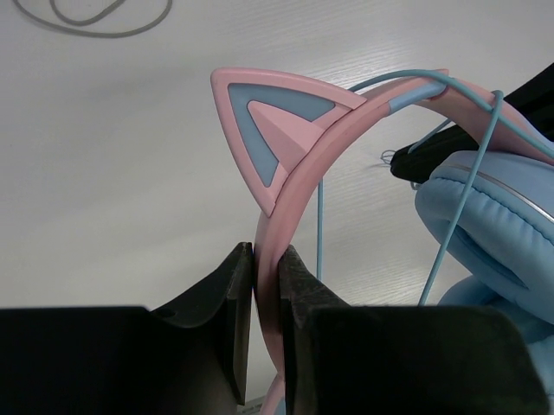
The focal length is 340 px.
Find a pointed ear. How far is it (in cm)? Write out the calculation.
Location: (275, 114)
Edge pixels: (214, 72), (309, 151)
Size in pixels = sqrt((309 - 214)^2 + (151 - 72)^2) = 124 px
Actual size ≈ 3.9 cm
Distance from the camera = focal length * actual size / size in pixels = 340 * 3.9 / 124 = 10.7 cm
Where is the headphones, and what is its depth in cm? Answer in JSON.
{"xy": [486, 203], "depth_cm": 12.7}
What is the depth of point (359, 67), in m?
0.394
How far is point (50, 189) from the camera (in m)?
0.370
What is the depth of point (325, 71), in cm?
39.1
